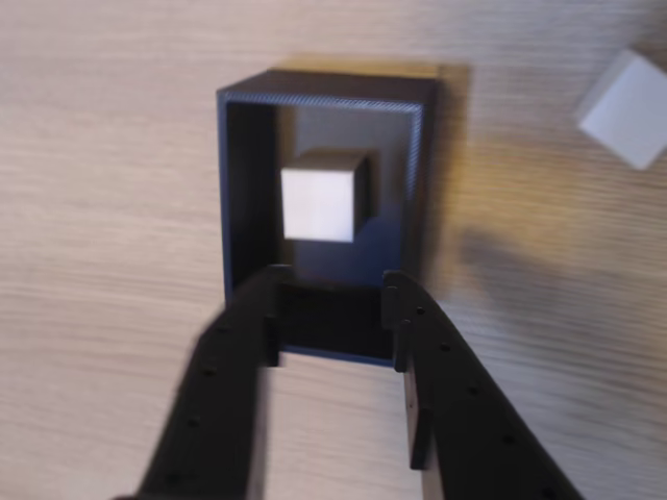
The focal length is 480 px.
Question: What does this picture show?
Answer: A gripper's two dark fingers reach over an open container with a small cube in it, while another cube lies on the wood-grain surface nearby.

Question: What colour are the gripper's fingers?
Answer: Black

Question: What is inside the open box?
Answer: A white cube

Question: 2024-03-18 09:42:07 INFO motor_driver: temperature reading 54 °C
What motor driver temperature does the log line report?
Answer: The log line reports a temperature of 54 °C.

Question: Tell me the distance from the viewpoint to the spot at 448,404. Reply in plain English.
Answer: Depth: 7.8 centimetres.

